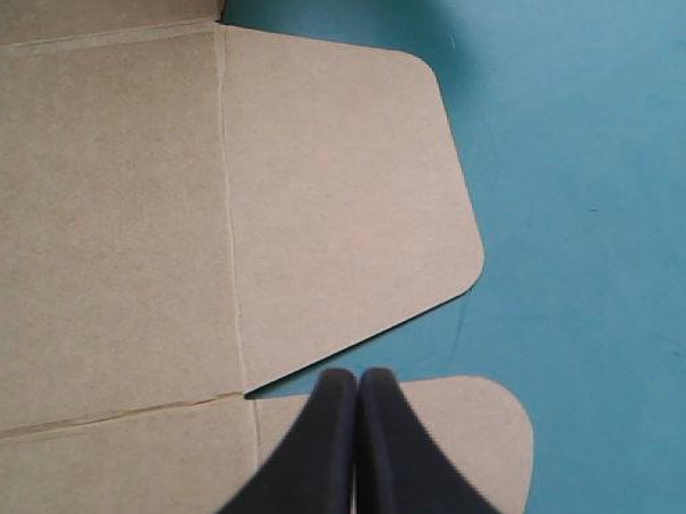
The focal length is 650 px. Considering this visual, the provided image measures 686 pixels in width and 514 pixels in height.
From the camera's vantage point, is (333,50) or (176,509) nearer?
(176,509)

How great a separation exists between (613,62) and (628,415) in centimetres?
16.3

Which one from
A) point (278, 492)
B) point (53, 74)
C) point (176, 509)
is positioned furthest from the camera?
point (53, 74)

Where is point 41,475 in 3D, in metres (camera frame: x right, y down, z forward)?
(-0.099, 0.072, 0.219)

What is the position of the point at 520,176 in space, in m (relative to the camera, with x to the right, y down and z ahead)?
(0.074, -0.034, 0.270)

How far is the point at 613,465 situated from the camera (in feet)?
0.721

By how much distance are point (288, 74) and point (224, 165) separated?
5.7 cm

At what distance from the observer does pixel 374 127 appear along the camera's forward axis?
283 mm

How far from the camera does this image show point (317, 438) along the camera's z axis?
0.092 m

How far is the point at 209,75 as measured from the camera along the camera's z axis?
0.296m

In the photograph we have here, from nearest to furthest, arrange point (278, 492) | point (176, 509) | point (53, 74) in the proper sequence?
1. point (278, 492)
2. point (176, 509)
3. point (53, 74)

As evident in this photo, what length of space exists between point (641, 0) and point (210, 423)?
10.97 inches

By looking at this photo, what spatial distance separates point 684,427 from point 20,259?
0.816 ft

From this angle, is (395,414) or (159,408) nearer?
(395,414)

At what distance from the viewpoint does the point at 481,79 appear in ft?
0.964

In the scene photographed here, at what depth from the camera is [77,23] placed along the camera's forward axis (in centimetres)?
30.9

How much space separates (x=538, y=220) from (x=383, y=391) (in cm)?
17.4

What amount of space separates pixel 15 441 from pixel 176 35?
0.188m

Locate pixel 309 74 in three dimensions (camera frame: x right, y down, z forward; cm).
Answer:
(-1.5, -8.3, 29.7)

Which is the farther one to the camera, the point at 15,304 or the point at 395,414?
the point at 15,304

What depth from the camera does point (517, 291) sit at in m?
0.248

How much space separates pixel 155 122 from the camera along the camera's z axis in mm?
283

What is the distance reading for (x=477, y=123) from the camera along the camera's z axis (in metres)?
0.282
